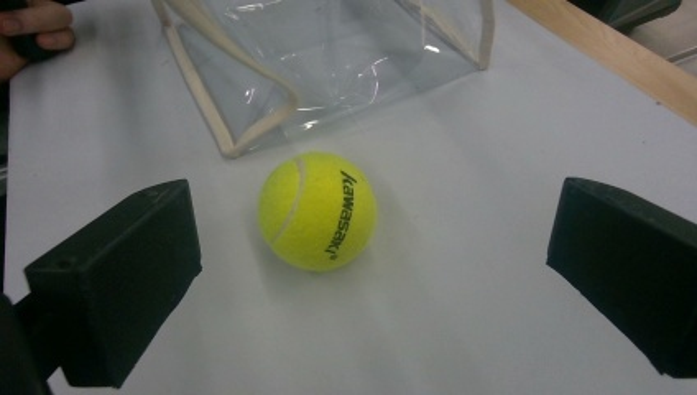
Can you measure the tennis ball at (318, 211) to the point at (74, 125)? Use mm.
251 millimetres.
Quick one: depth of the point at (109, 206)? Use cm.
24.7 centimetres.
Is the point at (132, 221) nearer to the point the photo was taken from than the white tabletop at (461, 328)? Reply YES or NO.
YES.
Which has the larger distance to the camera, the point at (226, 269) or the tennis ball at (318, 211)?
The point at (226, 269).
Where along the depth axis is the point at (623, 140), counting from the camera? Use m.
0.276 metres.
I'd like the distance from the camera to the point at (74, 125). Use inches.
11.5 inches.
